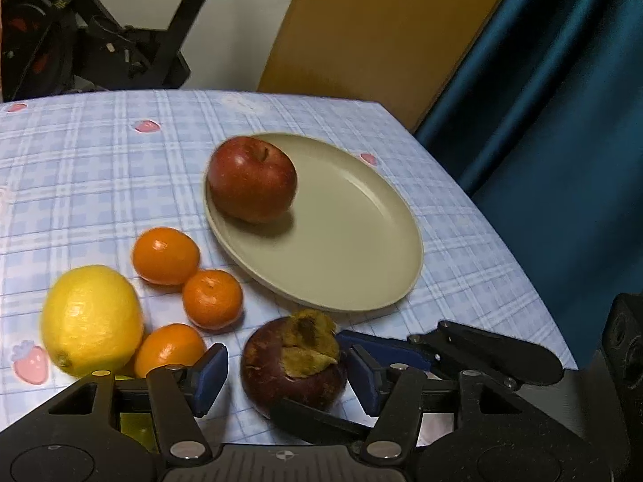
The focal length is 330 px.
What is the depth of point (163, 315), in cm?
20.7
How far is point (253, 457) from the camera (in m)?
0.058
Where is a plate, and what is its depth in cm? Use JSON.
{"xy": [347, 246], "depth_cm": 29.4}
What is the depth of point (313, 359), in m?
0.145
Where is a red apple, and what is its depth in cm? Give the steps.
Pixel: (250, 175)
Edges: (209, 165), (294, 194)
Apparent size = sqrt((294 - 209)^2 + (194 - 165)^2) = 90 px
True size: about 6.8 cm
Depth = focal length * true size / apparent size = 330 * 6.8 / 90 = 24.9 cm
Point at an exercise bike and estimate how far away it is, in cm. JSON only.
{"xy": [59, 35], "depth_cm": 63.9}
